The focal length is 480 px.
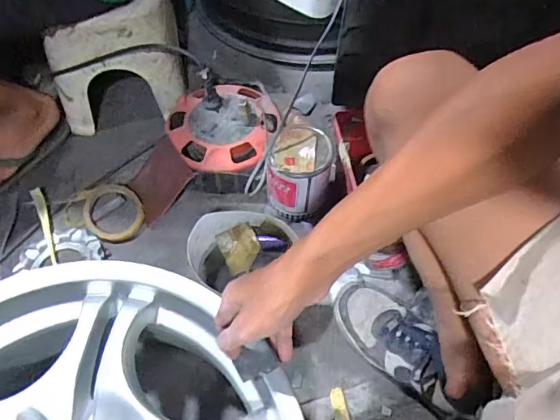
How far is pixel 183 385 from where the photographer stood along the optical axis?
2.227 ft

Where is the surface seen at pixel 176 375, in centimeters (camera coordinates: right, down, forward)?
(-14.7, 23.6, 68.3)

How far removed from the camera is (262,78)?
99.0cm

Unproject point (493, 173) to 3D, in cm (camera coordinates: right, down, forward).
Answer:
(15.1, -2.6, 34.0)

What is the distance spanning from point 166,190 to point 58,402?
1.255 feet

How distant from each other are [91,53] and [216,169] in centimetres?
27.8

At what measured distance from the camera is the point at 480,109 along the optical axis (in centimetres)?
32.8

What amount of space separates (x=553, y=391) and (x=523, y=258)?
102mm

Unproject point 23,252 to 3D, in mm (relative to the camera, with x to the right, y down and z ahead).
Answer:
(-406, 68, 761)

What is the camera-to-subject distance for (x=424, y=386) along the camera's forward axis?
0.58m

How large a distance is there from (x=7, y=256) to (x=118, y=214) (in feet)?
0.60

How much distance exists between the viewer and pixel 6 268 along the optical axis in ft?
2.46

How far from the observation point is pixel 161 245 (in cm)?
78.6

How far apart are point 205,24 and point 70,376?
782 mm

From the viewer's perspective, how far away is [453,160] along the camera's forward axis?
0.34 metres

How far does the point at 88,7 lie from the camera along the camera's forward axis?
70.5 cm

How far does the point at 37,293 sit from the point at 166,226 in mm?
286

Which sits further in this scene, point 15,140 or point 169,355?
point 15,140

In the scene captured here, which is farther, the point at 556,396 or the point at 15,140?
the point at 15,140

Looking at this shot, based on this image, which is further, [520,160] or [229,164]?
[229,164]

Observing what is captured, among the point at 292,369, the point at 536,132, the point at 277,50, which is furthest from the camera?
the point at 277,50

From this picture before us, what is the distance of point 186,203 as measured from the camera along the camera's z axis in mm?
803

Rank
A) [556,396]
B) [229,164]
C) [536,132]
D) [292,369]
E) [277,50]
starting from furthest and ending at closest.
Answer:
1. [277,50]
2. [229,164]
3. [292,369]
4. [556,396]
5. [536,132]
